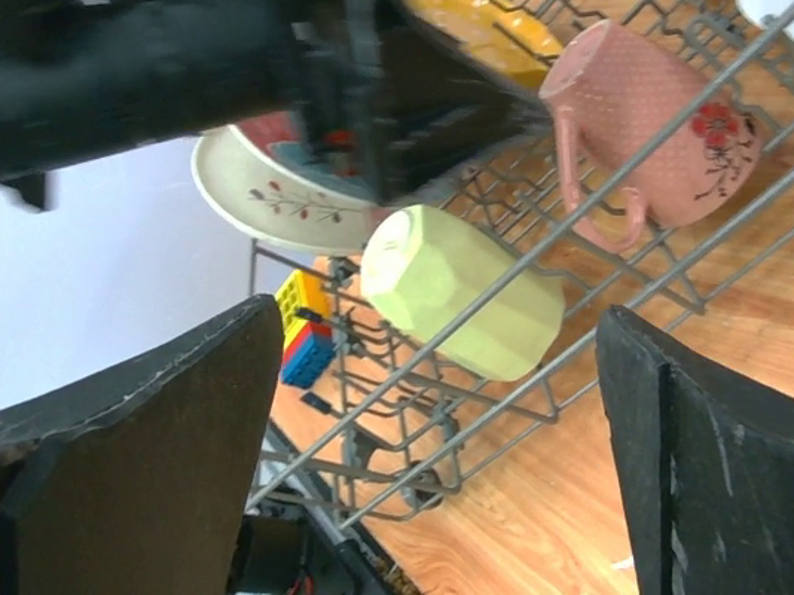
remaining gripper advance to the yellow scalloped plate at pixel (466, 14), in inches? Round it. Leave out the unit.
Answer: 16
The mug at pixel (619, 85): left or right of the hand?
Answer: right
Need depth of the mug at pixel (619, 85) from the camera. (Unit: inches) Round it. Leave out the unit.
Answer: 13
